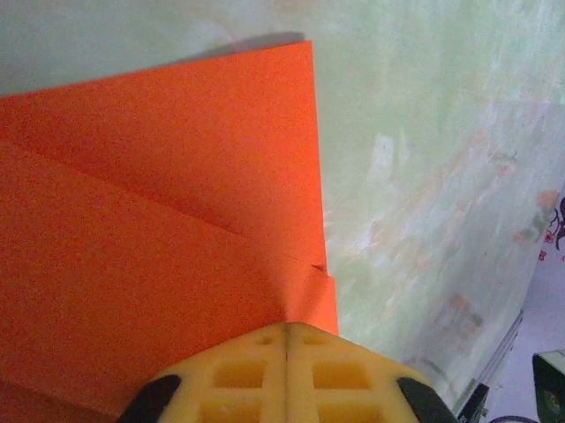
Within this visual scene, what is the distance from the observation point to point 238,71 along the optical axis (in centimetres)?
6.2

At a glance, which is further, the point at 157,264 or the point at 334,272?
the point at 334,272

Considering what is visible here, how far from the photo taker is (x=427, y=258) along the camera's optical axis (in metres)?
0.163

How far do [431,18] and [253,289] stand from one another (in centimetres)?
9.7

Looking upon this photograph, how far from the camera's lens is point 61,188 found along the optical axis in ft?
0.159

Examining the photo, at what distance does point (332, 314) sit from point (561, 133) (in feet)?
1.247

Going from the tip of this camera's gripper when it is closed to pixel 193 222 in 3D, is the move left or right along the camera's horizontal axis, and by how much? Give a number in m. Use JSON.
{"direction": "left", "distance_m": 0.018}

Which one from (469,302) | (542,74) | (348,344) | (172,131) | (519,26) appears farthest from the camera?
(469,302)

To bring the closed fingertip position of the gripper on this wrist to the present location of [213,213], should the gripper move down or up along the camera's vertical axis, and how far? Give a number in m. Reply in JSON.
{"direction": "up", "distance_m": 0.029}

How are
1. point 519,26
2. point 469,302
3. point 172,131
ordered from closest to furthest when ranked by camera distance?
point 172,131
point 519,26
point 469,302

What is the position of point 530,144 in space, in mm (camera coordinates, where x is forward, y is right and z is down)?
(257, 185, -50)

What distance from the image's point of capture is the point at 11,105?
0.137 feet

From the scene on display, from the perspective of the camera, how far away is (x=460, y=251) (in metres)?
0.199

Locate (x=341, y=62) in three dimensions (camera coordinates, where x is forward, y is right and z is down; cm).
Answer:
(8.2, 1.4, -3.5)

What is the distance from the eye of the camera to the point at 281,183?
0.254 feet

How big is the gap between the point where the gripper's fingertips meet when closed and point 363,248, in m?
0.037

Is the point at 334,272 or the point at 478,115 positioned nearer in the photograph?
the point at 334,272

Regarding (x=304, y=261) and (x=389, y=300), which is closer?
(x=304, y=261)

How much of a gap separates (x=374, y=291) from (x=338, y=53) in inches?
3.40

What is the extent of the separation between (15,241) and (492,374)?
0.622 metres

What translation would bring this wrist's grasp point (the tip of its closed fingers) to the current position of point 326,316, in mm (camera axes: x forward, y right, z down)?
(9, 12, 2)

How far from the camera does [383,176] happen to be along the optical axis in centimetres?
11.1

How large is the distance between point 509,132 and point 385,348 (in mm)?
151

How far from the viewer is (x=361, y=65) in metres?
0.088

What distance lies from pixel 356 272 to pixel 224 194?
6.5cm

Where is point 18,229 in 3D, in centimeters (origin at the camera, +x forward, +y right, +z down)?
(4.7, -3.6, 0.3)

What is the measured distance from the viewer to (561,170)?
426 millimetres
